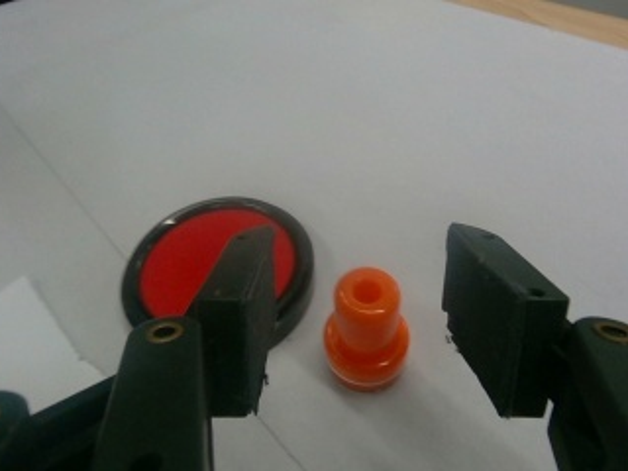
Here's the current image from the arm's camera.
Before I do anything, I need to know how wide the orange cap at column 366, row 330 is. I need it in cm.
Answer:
2.5 centimetres
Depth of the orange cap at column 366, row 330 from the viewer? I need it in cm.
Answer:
11.3 centimetres
